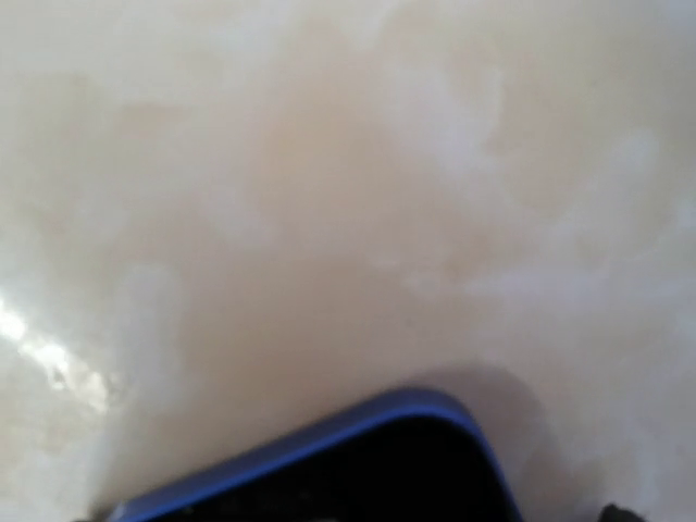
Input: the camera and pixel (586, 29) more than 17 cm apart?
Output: No
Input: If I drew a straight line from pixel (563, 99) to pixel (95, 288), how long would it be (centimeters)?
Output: 7.9
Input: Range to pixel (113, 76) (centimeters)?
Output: 7.7
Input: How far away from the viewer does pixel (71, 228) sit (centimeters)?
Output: 8.2
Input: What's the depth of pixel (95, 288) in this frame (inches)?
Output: 3.3
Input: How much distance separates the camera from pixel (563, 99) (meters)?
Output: 0.080
